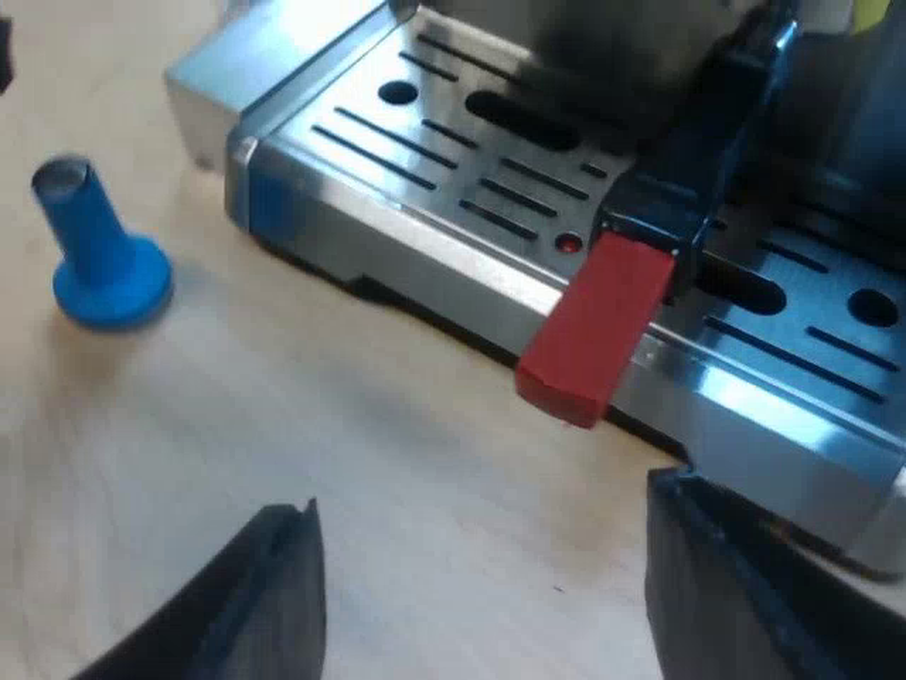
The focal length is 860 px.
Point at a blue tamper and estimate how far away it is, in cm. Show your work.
Pixel: (102, 255)
Opposite edges: (31, 180), (147, 323)
Apparent size = sqrt((147 - 31)^2 + (323 - 180)^2) = 184 px
True size: about 7.6 cm
Distance from the camera = focal length * true size / apparent size = 860 * 7.6 / 184 = 35.5 cm
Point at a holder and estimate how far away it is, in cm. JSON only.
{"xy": [666, 213], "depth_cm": 21.0}
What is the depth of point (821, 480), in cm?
29.8
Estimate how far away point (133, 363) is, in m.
0.38
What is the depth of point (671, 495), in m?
0.11
